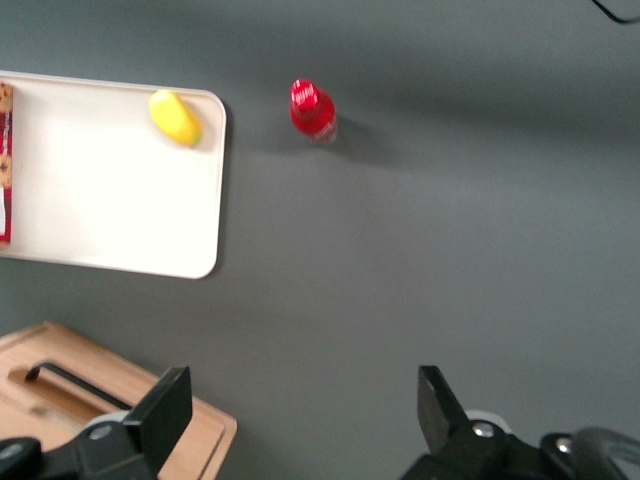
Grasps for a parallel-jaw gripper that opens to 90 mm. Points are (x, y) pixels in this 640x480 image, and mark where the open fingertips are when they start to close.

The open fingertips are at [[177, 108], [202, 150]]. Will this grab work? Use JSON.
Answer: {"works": false, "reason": "finger_hits_object"}

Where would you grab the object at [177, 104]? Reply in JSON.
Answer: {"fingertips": [[155, 138], [205, 102]]}

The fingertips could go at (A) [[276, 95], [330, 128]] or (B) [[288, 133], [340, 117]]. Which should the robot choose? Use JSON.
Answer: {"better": "A", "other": "slips"}

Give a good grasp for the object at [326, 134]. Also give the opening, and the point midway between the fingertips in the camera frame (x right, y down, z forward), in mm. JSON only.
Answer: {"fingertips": [[283, 119], [335, 100]], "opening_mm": 57, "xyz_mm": [-16, -135, 399]}

